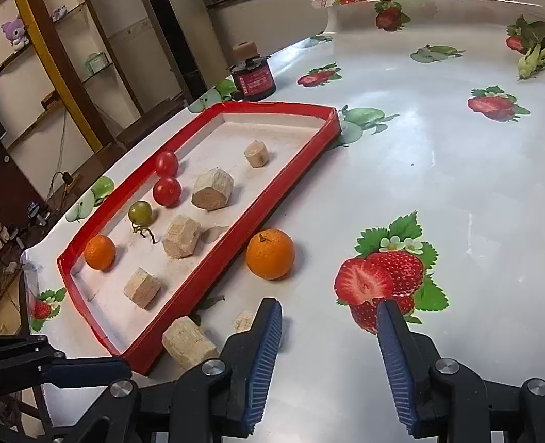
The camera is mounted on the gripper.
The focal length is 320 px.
| point x=396, y=130 depth from viewpoint (centimetres) | 29.7 |
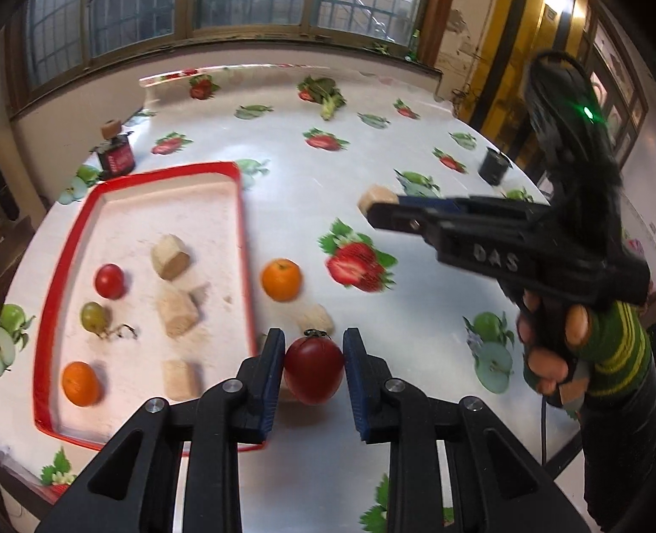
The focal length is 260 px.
| point x=290, y=162 depth from viewpoint (centimetres) | 35.5 |
